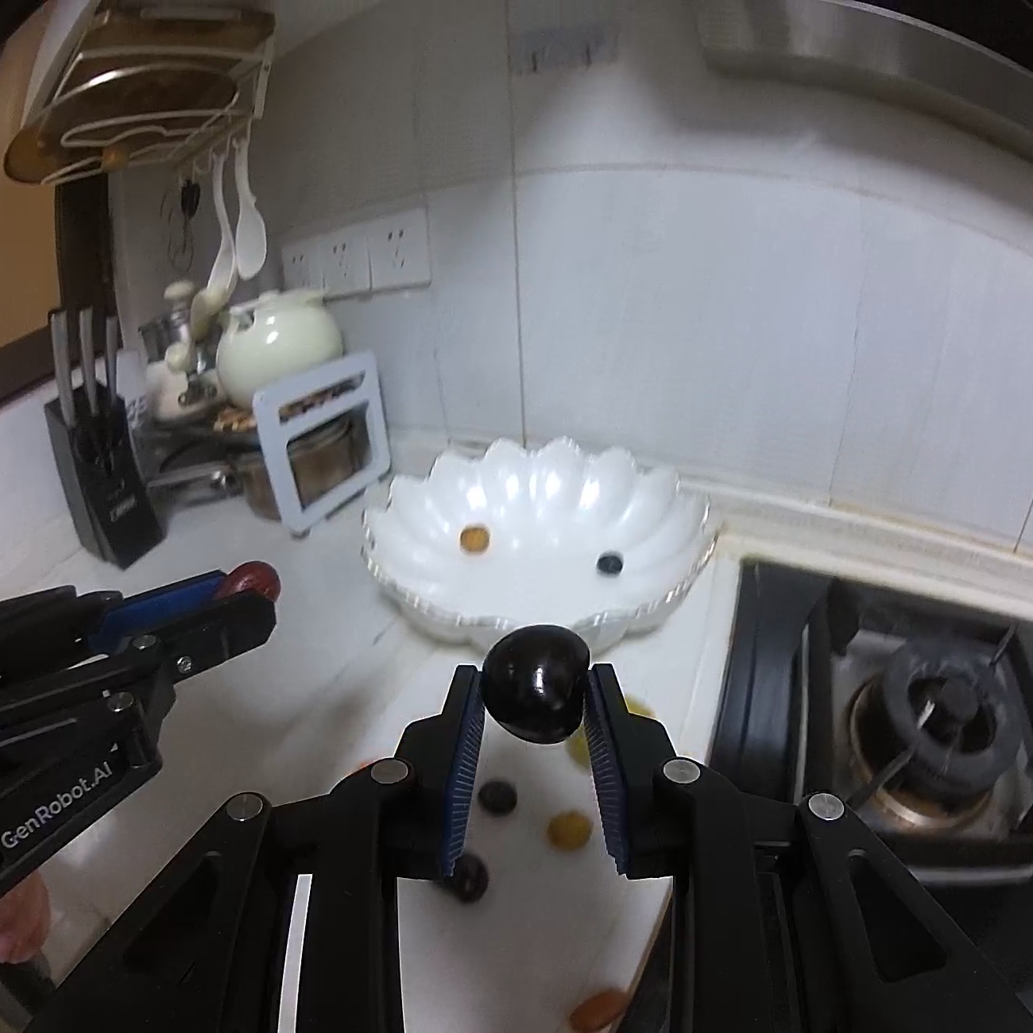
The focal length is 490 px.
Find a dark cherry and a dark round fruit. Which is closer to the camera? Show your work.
Dark cherry: pixel (536, 668), depth: about 11.1 cm
Dark round fruit: pixel (497, 794), depth: about 24.3 cm
Comparison: 11.1 < 24.3
Closer to the camera: dark cherry
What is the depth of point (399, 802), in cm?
6.9
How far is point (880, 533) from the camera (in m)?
0.406
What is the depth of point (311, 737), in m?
0.286
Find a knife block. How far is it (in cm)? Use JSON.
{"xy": [126, 525], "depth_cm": 45.4}
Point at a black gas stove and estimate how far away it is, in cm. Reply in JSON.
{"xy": [912, 726], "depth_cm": 20.5}
